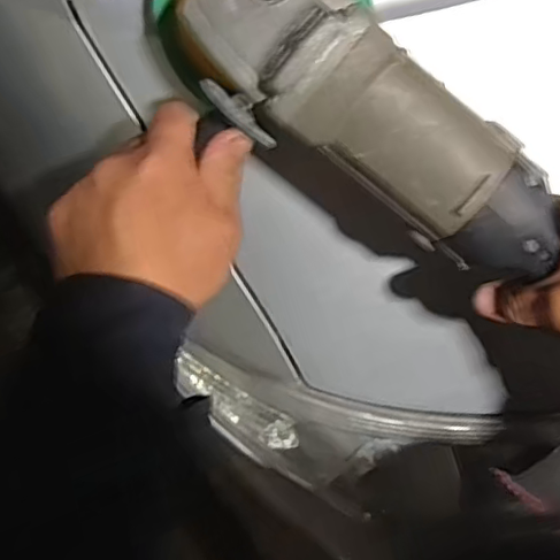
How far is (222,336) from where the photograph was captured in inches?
23.22

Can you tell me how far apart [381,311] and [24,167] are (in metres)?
0.34

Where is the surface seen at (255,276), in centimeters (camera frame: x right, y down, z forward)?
(-1.6, -0.6, 55.3)

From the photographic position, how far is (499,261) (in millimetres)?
395

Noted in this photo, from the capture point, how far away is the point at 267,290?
56.0 cm

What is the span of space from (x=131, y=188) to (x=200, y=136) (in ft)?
0.18

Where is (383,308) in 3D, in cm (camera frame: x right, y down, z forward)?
(8.6, 2.1, 55.3)

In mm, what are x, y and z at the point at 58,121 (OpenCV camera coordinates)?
(-183, -136, 587)

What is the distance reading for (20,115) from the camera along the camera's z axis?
0.60 meters

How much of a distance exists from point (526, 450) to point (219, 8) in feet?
1.66

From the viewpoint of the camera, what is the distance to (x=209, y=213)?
0.38 metres

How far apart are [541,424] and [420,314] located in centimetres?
20.6

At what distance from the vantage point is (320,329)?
0.57m

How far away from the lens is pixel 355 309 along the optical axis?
0.56 metres

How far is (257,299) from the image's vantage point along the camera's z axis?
0.56 m

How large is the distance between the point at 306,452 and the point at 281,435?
0.093 ft

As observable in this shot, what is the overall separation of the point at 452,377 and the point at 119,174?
0.33 meters

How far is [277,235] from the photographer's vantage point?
53.5 cm
